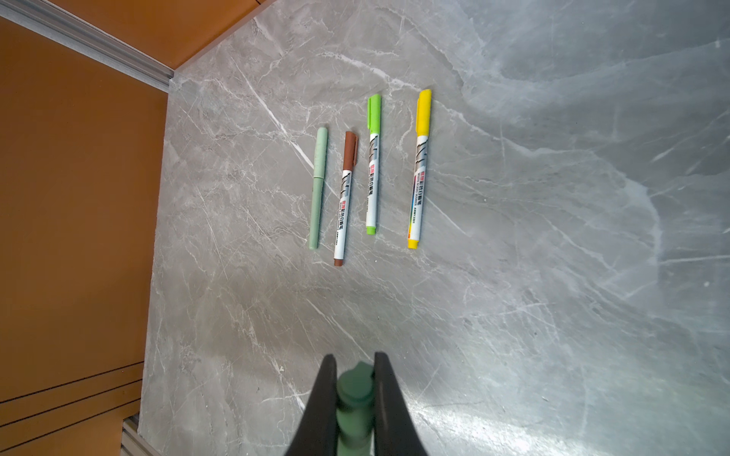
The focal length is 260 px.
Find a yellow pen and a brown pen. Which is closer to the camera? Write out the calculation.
Yellow pen: pixel (424, 98), depth ≈ 24.5 cm
Brown pen: pixel (351, 138), depth ≈ 28.8 cm
Depths: 24.5 < 28.8
Closer: yellow pen
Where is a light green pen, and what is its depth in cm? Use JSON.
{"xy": [320, 149], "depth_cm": 31.0}
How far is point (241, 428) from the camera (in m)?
0.350
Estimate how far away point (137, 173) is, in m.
0.563
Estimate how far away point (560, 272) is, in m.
0.187
